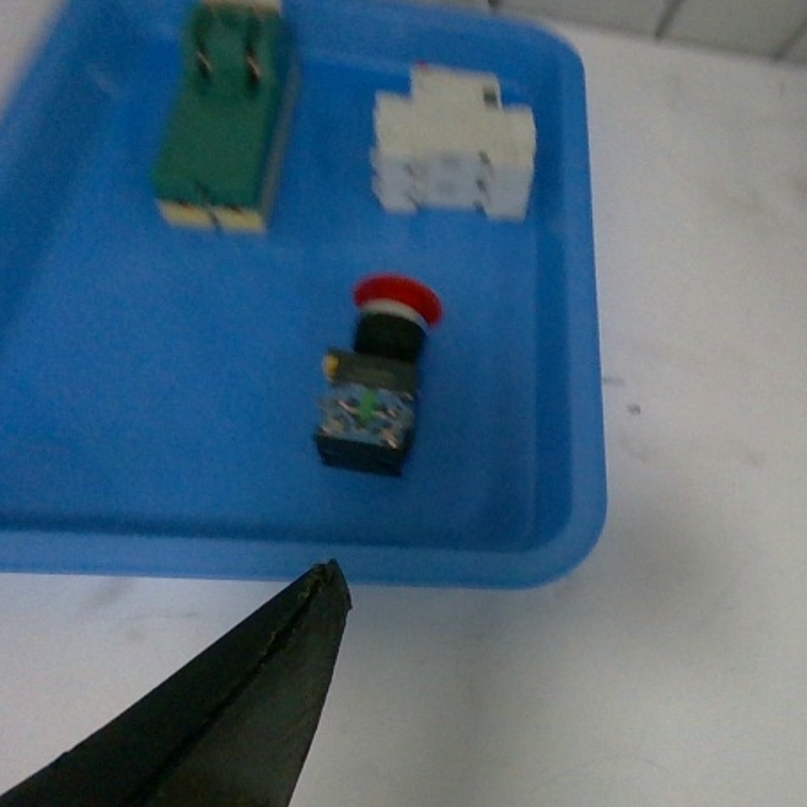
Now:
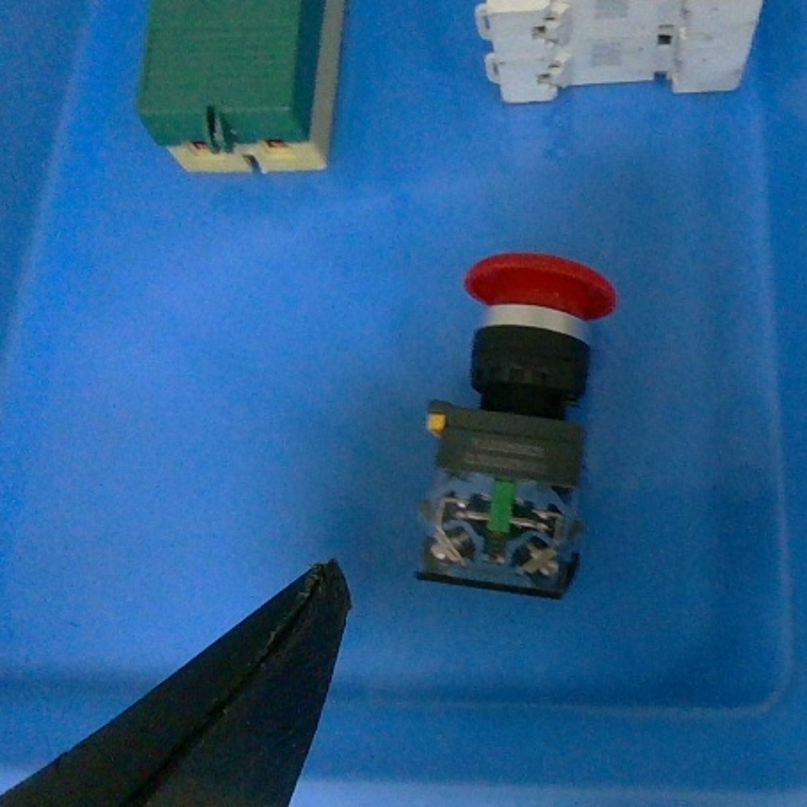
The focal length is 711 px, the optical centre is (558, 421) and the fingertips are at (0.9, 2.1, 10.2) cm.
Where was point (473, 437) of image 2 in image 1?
[353, 365]
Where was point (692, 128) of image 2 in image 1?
[495, 237]
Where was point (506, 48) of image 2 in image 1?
[385, 175]
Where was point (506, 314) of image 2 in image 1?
[377, 306]
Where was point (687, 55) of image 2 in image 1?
[493, 195]
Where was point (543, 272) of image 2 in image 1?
[402, 285]
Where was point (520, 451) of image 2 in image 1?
[381, 374]
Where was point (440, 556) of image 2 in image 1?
[329, 430]
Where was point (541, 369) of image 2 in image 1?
[396, 335]
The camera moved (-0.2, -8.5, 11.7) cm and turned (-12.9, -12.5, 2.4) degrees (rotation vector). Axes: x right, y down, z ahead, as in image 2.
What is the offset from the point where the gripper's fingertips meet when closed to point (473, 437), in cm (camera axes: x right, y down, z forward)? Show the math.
Match in image 1: (353, 365)
Lens distortion: small
Without the rotation = (353, 365) rotated by (12.9, 12.5, -2.4) degrees = (503, 209)
Shift in y = 209 − 437 = -228 px
Pixels from centre = 209 − 421 = -212 px
Depth = (focal length × move down − pixels from centre × move ahead) / shift = (711 × (-8.5) − (-212) × 11.7) / (-228) = (-6043.5 − (-2480.4)) / (-228) = -3563.1 / (-228) = 15.6 cm
Right of the camera = (x − centre x) × depth / focal length = (473 − 558) × 15.6 / 711 = -1.9 cm
Down from the camera = (y − centre y) × depth / focal length = (437 − 421) × 15.6 / 711 = 0.4 cm
Offset = (right, down, depth) − fingertips = (-1.9, 0.4, 15.6) − (0.9, 2.1, 10.2) = (-2.8, -1.7, 5.4) cm
Between the fingers? no
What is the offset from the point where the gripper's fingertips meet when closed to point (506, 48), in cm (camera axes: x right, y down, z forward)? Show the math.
Match in image 1: (385, 175)
Lens distortion: small
Without the rotation = (385, 175) rotated by (12.9, 12.5, -2.4) degrees = (520, -6)
Shift in y = -6 − 48 = -54 px
Pixels from centre = -6 − 421 = -427 px
Depth = (focal length × move down − pixels from centre × move ahead) / shift = (711 × (-8.5) − (-427) × 11.7) / (-54) = (-6043.5 − (-4995.9)) / (-54) = -1047.6 / (-54) = 19.4 cm
Right of the camera = (x − centre x) × depth / focal length = (506 − 558) × 19.4 / 711 = -1.4 cm
Down from the camera = (y − centre y) × depth / focal length = (48 − 421) × 19.4 / 711 = -10.2 cm
Offset = (right, down, depth) − fingertips = (-1.4, -10.2, 19.4) − (0.9, 2.1, 10.2) = (-2.3, -12.3, 9.2) cm
Between the fingers? no
